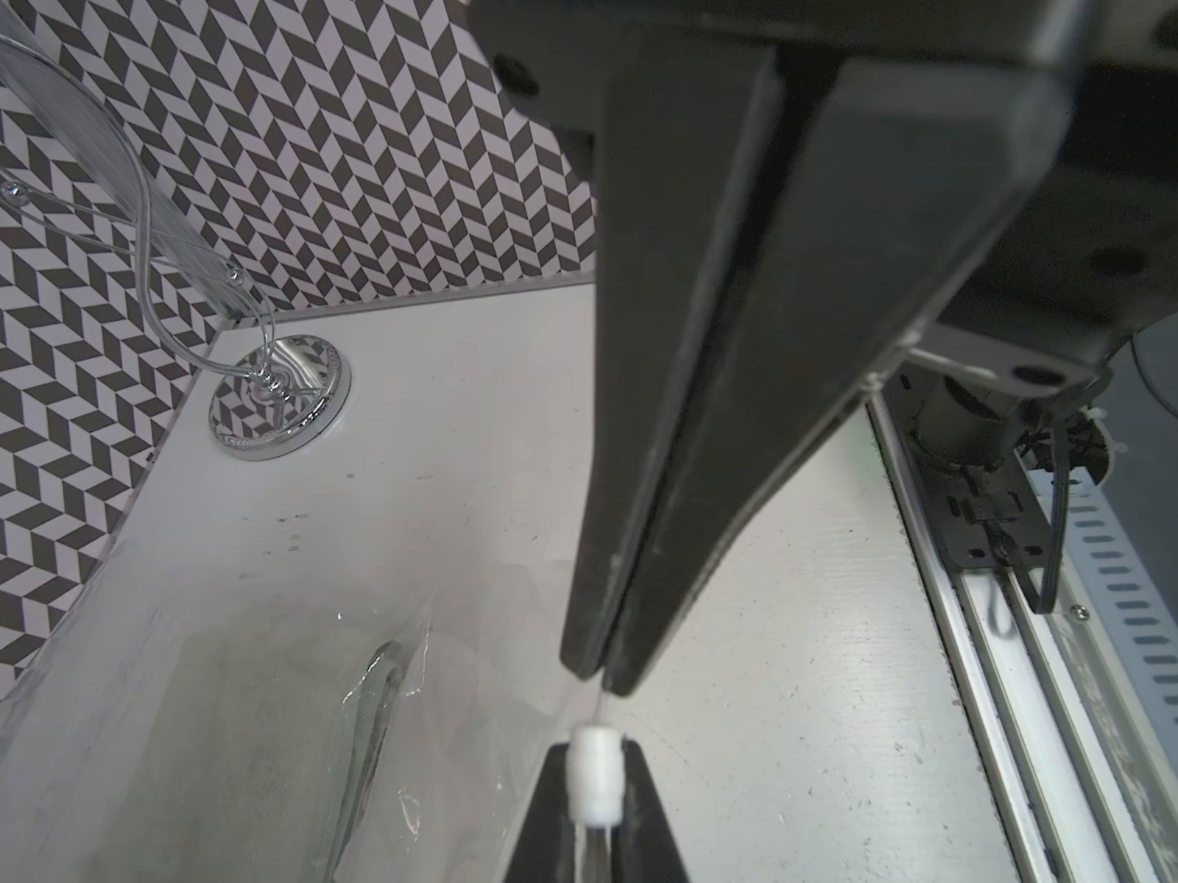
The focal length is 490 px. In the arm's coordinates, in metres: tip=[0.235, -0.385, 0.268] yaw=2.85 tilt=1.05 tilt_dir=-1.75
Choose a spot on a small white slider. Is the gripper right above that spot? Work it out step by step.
Small white slider: at (595, 770)
Spot straight below the gripper: (625, 778)
Offset right in the image ≈ 0.010 m (as if seen from straight overhead; perspective puts the point's pixel left of the landing spot)
Offset up in the image ≈ -0.006 m
Image right, in the arm's axes = (cos(yaw), sin(yaw)) = (cos(2.85), sin(2.85)) = (-0.958, 0.287)
Image up, in the arm's axes = (-sin(yaw), cos(yaw)) = (-0.287, -0.958)
Move = offset right × image right + offset up × image up = 0.010 × (-0.958, 0.287) + (-0.006) × (-0.287, -0.958) = (-0.008, 0.009) m
Target = tip + move = (0.235, -0.385) + (-0.008, 0.009) = (0.227, -0.376) m
Distance to move = √((-0.008)² + 0.009²) = 0.012 m
Lined up (within 0.02 m)? 0.012 < 0.02, so yes
